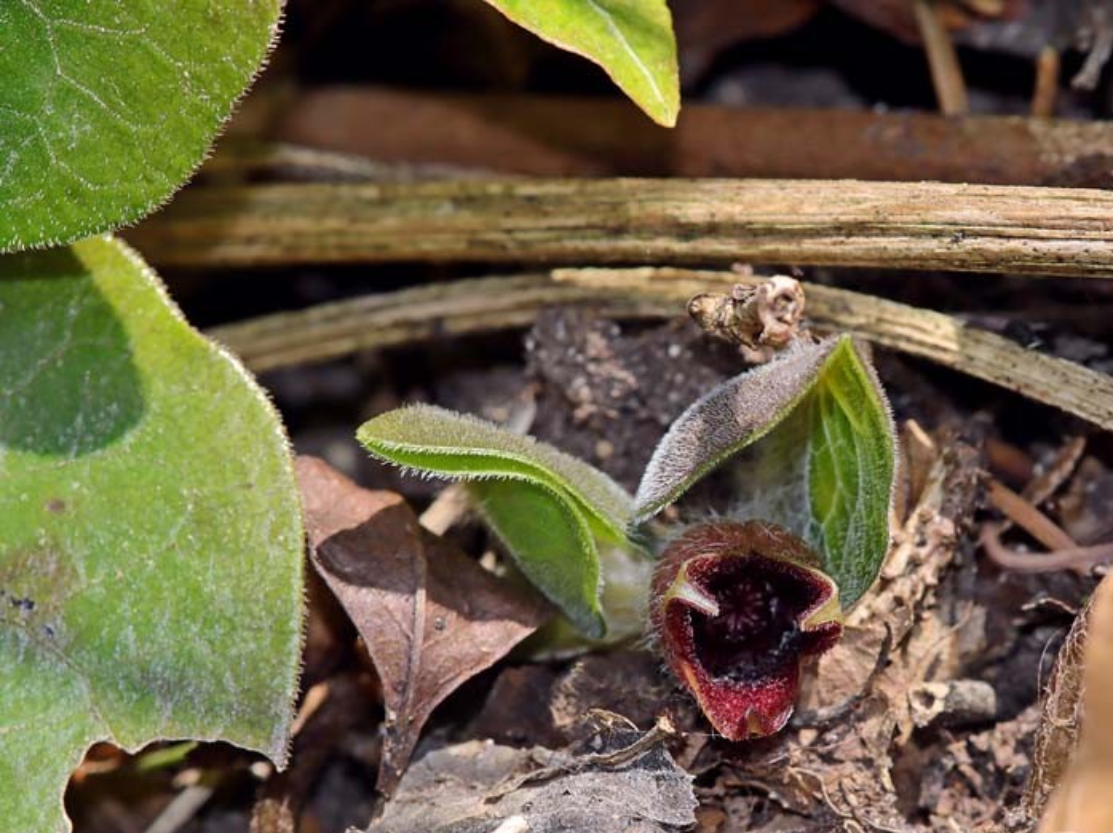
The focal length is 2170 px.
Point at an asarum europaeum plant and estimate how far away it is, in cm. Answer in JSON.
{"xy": [708, 560], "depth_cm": 13.3}
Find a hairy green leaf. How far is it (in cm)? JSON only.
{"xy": [794, 455], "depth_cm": 14.1}
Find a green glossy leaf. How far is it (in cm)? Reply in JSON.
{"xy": [519, 498], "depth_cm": 13.5}
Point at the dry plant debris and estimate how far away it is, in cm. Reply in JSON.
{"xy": [407, 602], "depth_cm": 14.1}
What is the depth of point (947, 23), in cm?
16.2
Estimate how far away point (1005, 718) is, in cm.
14.3
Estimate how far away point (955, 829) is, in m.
0.137
